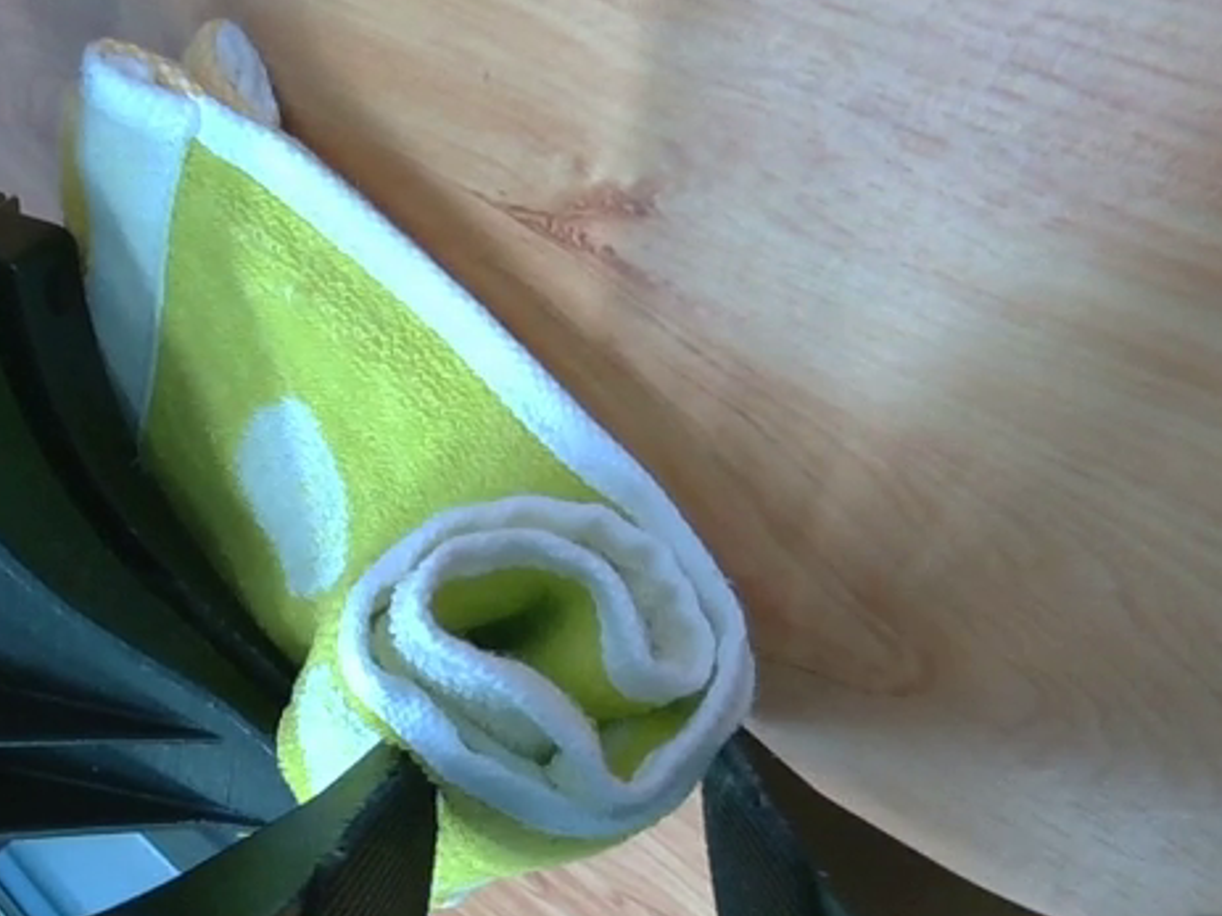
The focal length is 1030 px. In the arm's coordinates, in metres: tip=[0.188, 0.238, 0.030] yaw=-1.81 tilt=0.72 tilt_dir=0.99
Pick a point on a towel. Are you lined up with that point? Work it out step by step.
Towel: at (500, 605)
Spot straight below the gripper: (572, 747)
Gap right in the image ~ -0.006 m
Gap up in the image ~ 0.025 m
Image right, in the arm's axes = (cos(yaw), sin(yaw)) = (cos(-1.81), sin(-1.81)) = (-0.237, -0.972)
Image up, in the arm's axes = (-sin(yaw), cos(yaw)) = (0.972, -0.237)
Move = gap right * image right + gap up * image up = -0.006 * (-0.237, -0.972) + 0.025 * (0.972, -0.237) = (0.026, 0.000) m
Goal = tip + move = (0.188, 0.238) + (0.026, 0.000) = (0.214, 0.238) m
Length of the move = sqrt(0.026**2 + 0.000**2) = 0.026 m
Lined up (within 0.02 m)? 0.026 >= 0.02, so no
